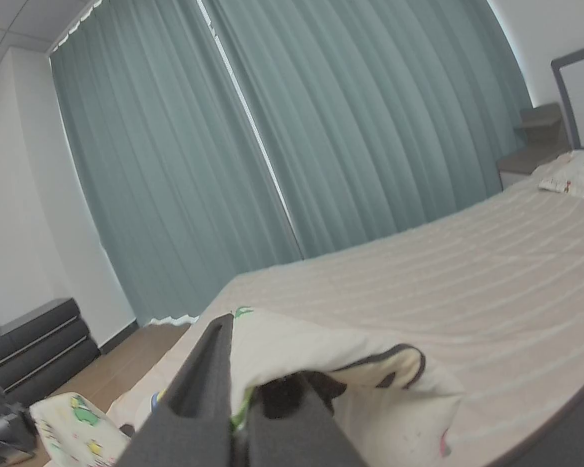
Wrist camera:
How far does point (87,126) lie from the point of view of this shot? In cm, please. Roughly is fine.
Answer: 160 cm
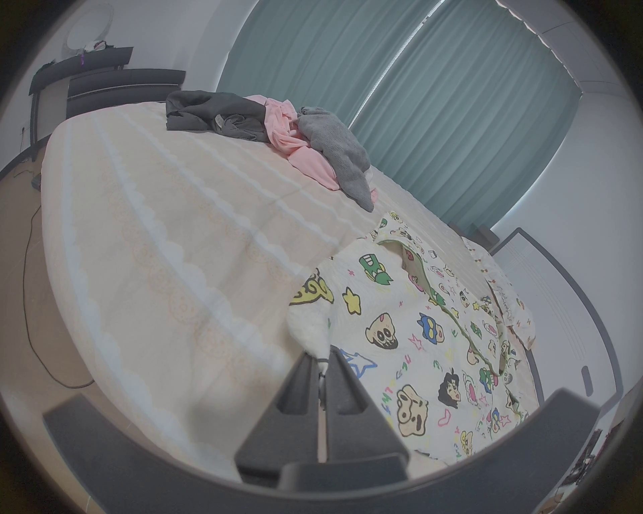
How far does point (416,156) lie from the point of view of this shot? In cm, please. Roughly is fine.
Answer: 121 cm
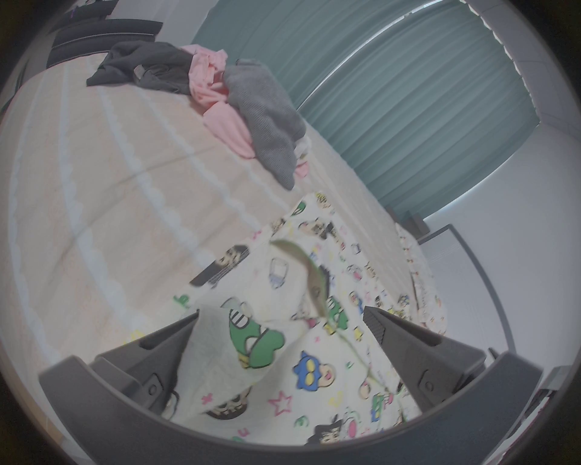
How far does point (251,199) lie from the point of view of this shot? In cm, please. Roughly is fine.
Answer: 21 cm
